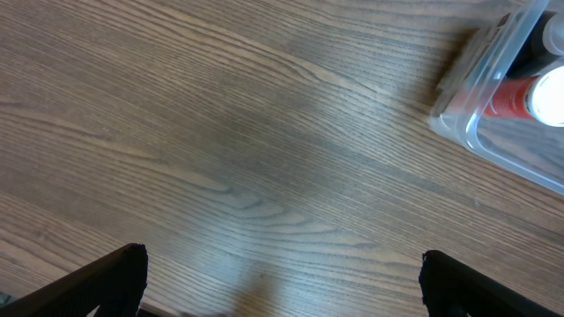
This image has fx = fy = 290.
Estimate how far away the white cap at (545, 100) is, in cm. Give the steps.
Physical span ≈ 2.8 cm
Opposite edges: (545, 75), (545, 123)
Apparent span = 123 − 75 = 48 px
Depth = focal length × physical span ÷ apparent span = 290 × 2.8 ÷ 48 = 16.9 cm
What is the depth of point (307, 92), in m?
0.306
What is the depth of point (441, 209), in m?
0.320
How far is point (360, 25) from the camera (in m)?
0.290
